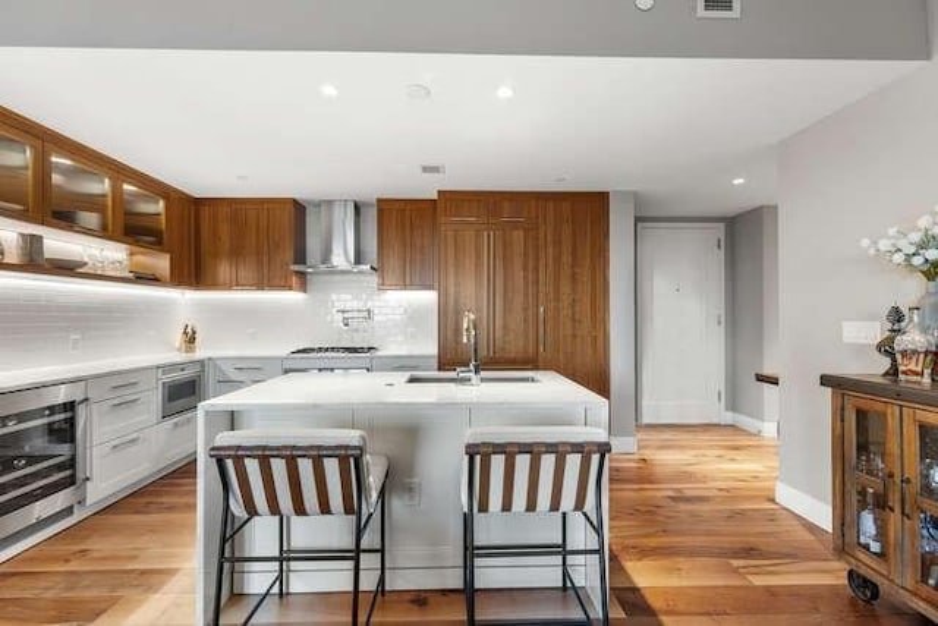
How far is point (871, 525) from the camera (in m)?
2.203
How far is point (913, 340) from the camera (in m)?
2.113
